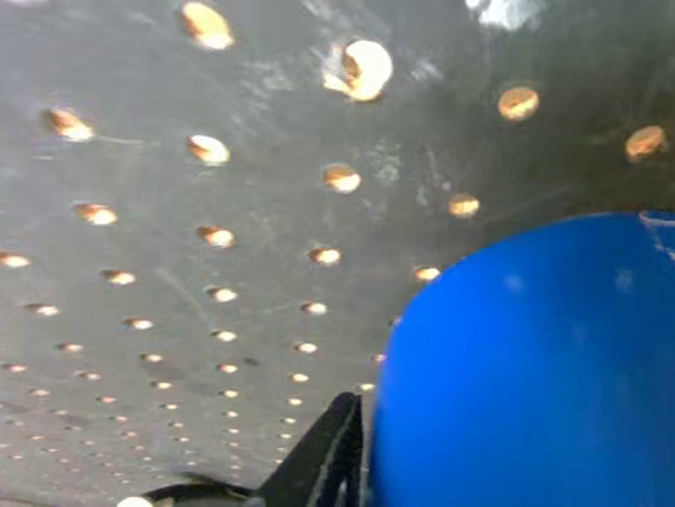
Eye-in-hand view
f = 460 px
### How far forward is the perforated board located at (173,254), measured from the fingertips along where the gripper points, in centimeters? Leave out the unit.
0.9

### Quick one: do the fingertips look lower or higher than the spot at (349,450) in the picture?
higher

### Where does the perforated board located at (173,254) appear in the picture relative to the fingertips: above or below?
above

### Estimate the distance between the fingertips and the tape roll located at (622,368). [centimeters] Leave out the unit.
5.4

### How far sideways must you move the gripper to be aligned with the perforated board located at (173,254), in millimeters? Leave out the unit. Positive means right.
-48

